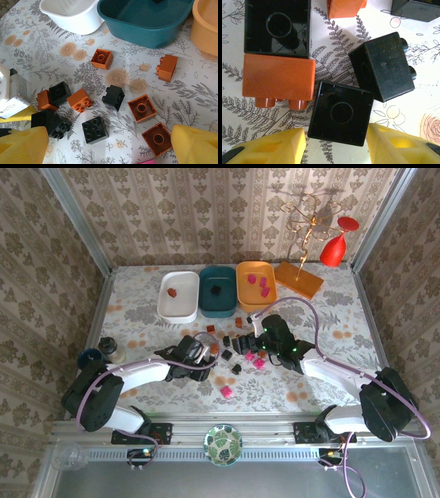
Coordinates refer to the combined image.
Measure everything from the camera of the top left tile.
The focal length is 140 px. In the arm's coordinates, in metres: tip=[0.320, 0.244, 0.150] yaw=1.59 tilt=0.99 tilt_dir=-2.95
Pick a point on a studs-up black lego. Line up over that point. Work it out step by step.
Studs-up black lego: pixel (95, 130)
Where the gripper would land: (133, 148)
Offset right in the image ≈ -0.051 m
Offset up in the image ≈ 0.025 m
Image right, in the arm's axes = (cos(yaw), sin(yaw)) = (cos(1.59), sin(1.59)) = (-0.019, 1.000)
Image up, in the arm's axes = (-sin(yaw), cos(yaw)) = (-1.000, -0.019)
Move = offset right · image right + offset up · image up = -0.051 · (-0.019, 1.000) + 0.025 · (-1.000, -0.019) = (-0.024, -0.051) m
New position = tip + move = (0.320, 0.244) + (-0.024, -0.051) = (0.296, 0.193) m
Distance to move = √((-0.024)² + (-0.051)²) = 0.056 m
Already lined up (within 0.02 m)? 0.056 ≥ 0.02, so no
